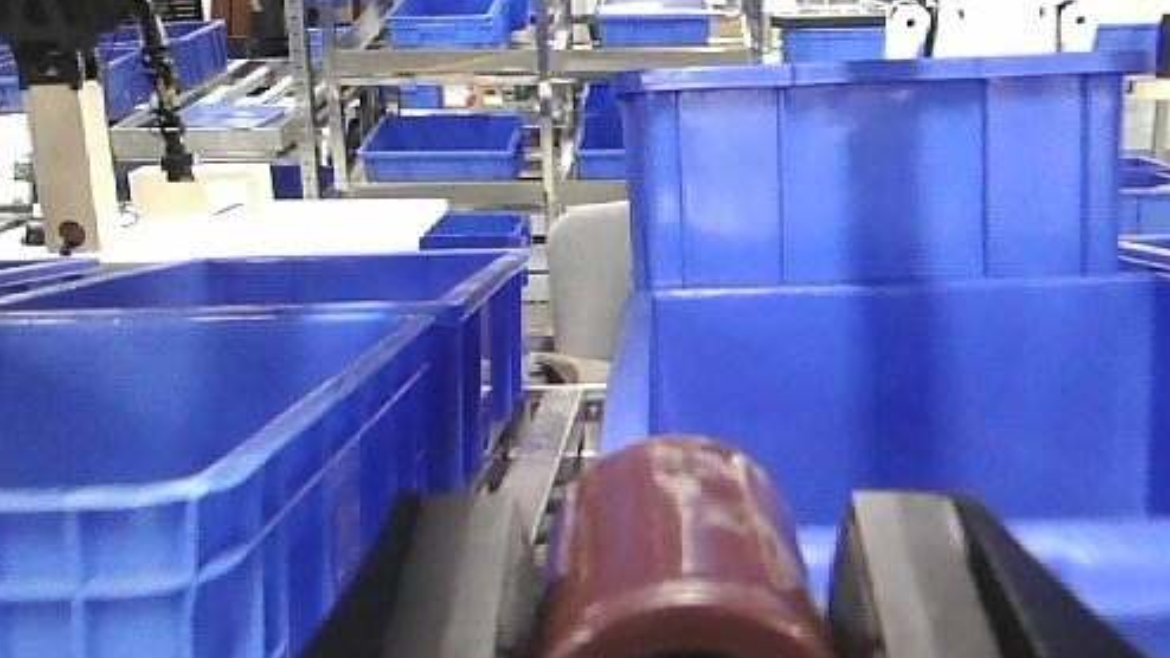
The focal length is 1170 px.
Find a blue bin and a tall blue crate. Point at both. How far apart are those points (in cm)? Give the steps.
Blue bin: pixel (157, 498), depth ≈ 33.2 cm
Tall blue crate: pixel (962, 166), depth ≈ 72.2 cm
Gap across the image ≈ 34.4 cm
Depth gap = 72.2 − 33.2 = 39.0 cm
Straight-line distance = √(gap across the image² + depth gap²) = √(34.4² + 39.0²) = 52.0 cm
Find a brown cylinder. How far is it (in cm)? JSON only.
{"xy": [685, 642], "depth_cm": 9.6}
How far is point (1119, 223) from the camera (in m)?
0.764
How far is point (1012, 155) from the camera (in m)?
0.718
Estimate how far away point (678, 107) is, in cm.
72.9
